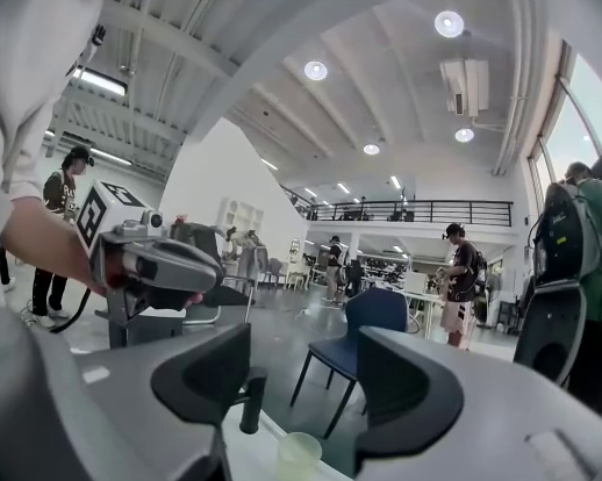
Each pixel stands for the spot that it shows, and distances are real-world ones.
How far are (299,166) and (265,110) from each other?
353.4 cm

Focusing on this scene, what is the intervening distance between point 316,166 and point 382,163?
10.463 ft

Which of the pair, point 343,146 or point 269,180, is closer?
point 269,180

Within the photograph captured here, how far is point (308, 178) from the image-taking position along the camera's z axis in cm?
852.1

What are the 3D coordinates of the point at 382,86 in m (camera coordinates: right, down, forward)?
(2.260, -4.317, 3.685)

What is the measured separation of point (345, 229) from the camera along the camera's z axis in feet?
22.504

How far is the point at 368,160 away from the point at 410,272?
20.631ft

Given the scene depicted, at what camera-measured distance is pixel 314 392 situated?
999 millimetres

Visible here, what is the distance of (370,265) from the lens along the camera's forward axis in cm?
657.6

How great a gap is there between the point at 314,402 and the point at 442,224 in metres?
5.808

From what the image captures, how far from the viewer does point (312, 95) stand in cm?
472.7

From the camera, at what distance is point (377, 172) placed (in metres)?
6.671

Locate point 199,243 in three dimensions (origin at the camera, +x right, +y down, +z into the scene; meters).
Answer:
(-0.884, 0.024, 1.405)

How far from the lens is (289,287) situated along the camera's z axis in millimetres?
5145

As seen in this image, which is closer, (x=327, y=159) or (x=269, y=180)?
(x=269, y=180)

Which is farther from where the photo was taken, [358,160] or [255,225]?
[358,160]

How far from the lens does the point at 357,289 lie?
352.5 centimetres
